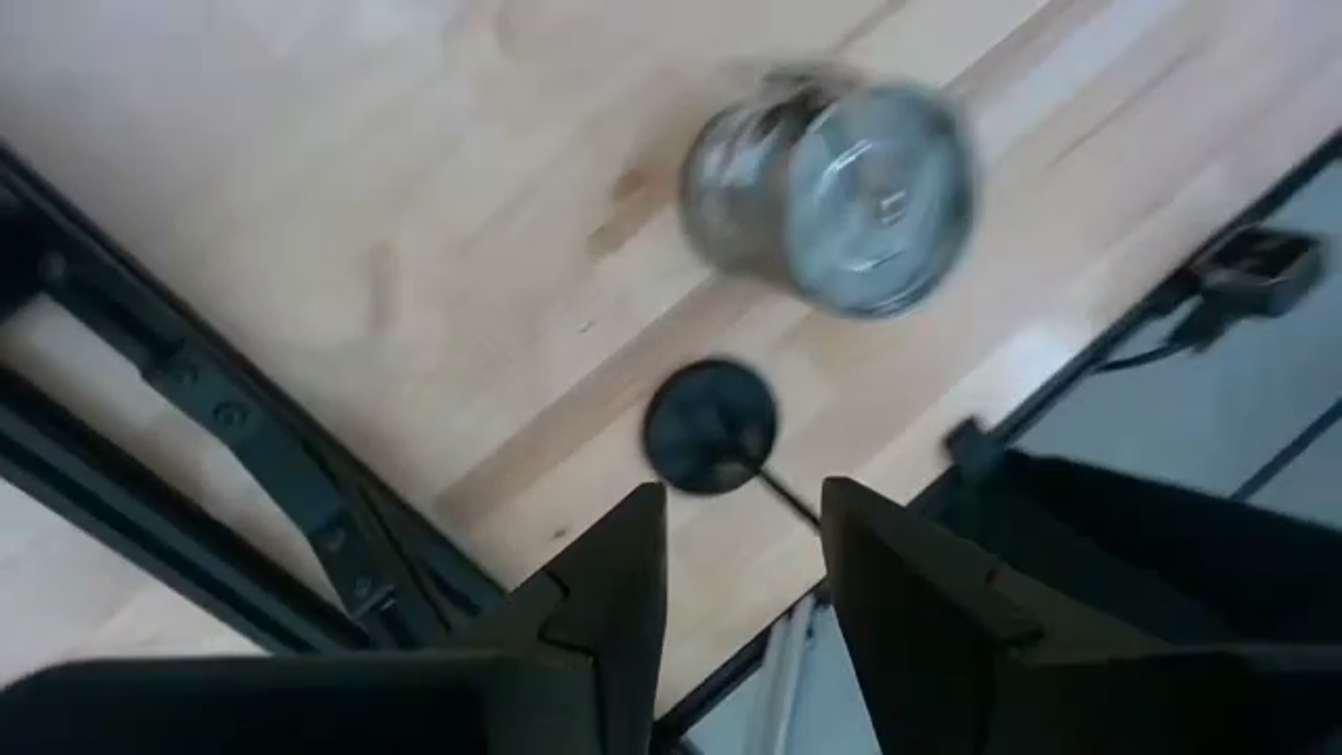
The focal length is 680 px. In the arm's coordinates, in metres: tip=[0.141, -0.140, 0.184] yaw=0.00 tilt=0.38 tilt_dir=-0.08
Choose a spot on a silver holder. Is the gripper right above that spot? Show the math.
Silver holder: at (831, 173)
Spot straight below the gripper: (528, 272)
Gap right in the image ≈ 0.079 m
Gap up in the image ≈ 0.042 m
Image right, in the arm's axes = (cos(yaw), sin(yaw)) = (cos(0.00), sin(0.00)) = (1.000, 0.000)
Image up, in the arm's axes = (-sin(yaw), cos(yaw)) = (0.000, 1.000)
Move = gap right · image right + gap up · image up = 0.079 · (1.000, 0.000) + 0.042 · (0.000, 1.000) = (0.079, 0.042) m
Goal = tip + move = (0.141, -0.140) + (0.079, 0.042) = (0.220, -0.098) m
Distance to move = √(0.079² + 0.042²) = 0.089 m
Lined up (within 0.02 m)? 0.089 ≥ 0.02, so no
